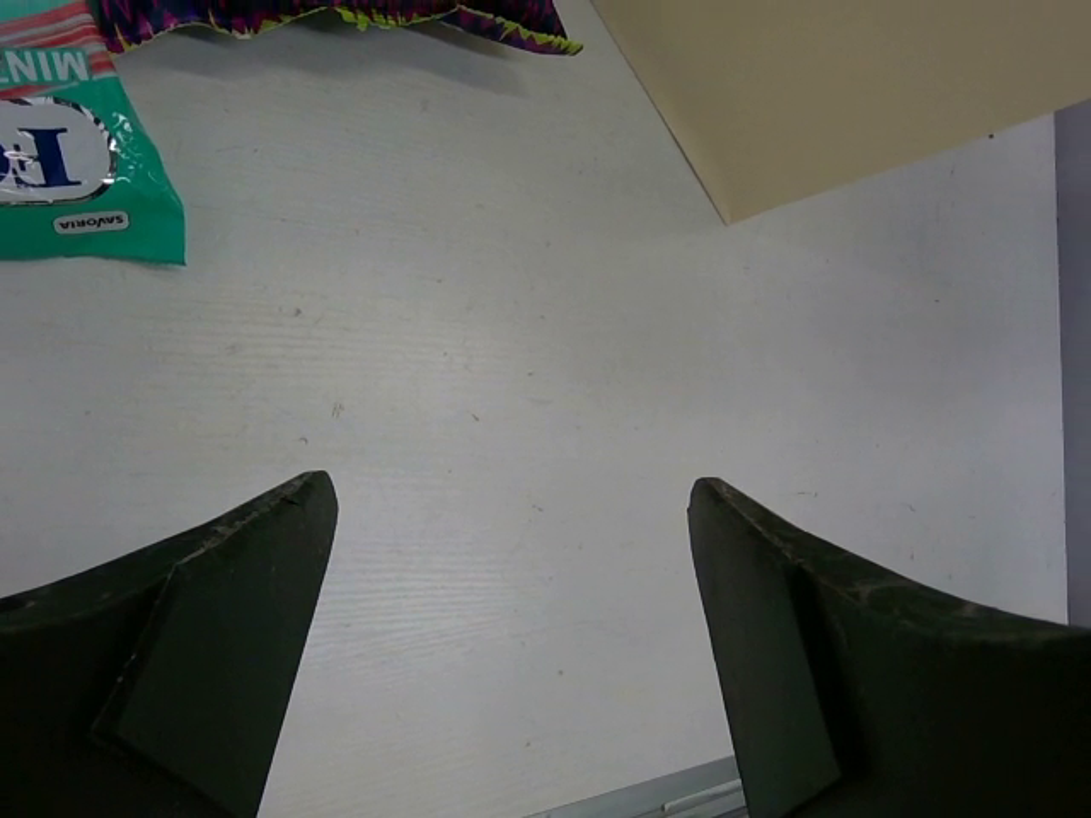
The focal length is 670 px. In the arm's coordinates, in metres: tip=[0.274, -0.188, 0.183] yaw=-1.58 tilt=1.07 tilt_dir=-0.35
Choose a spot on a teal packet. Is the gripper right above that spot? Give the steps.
Teal packet: pixel (86, 186)
Spot straight below the gripper: (326, 481)
Gap right in the image: about -0.092 m
Gap up in the image: about 0.103 m
Image right, in the arm's axes = (cos(yaw), sin(yaw)) = (cos(-1.58), sin(-1.58)) = (-0.009, -1.000)
Image up, in the arm's axes = (-sin(yaw), cos(yaw)) = (1.000, -0.009)
Move = gap right * image right + gap up * image up = -0.092 * (-0.009, -1.000) + 0.103 * (1.000, -0.009) = (0.104, 0.091) m
Goal = tip + move = (0.274, -0.188) + (0.104, 0.091) = (0.378, -0.097) m
Distance to move = sqrt(0.104^2 + 0.091^2) = 0.138 m
Lined up (within 0.02 m)? 0.138 >= 0.02, so no
